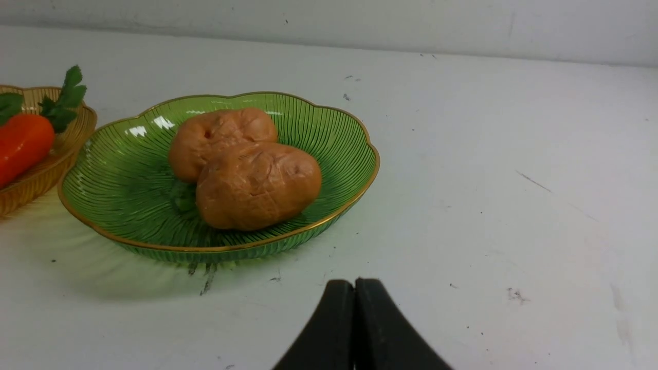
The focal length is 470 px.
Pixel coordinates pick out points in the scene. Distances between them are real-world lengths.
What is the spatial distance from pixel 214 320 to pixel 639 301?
0.281 metres

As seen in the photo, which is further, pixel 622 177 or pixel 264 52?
pixel 264 52

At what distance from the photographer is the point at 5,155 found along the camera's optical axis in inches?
15.12

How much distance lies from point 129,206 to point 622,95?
59.5 cm

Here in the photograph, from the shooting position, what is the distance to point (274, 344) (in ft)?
0.917

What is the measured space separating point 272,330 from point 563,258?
219 mm

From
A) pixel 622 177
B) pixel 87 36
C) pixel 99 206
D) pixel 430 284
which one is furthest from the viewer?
pixel 87 36

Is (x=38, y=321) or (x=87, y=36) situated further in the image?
(x=87, y=36)

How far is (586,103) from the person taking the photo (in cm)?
58.1

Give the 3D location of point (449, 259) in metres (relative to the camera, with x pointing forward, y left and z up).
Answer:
(0.344, -0.081, -0.049)

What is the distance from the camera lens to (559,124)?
531 mm

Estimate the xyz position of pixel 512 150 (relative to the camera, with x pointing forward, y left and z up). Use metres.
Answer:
(0.480, -0.178, 0.044)

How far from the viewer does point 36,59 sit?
669 mm

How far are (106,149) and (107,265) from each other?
117 mm

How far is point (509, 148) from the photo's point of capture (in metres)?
0.484

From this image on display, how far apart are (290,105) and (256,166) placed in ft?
0.550

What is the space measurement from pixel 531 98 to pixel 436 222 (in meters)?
0.302

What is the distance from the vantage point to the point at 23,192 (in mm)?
359

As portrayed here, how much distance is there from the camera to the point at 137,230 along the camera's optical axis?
0.353 metres

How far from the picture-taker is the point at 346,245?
35.3cm

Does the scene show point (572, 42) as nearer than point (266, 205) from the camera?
No

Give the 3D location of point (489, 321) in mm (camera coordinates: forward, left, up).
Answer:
(297, -95, -82)

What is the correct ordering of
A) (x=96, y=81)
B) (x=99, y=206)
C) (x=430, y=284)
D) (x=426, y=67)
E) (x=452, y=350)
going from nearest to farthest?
1. (x=452, y=350)
2. (x=430, y=284)
3. (x=99, y=206)
4. (x=96, y=81)
5. (x=426, y=67)
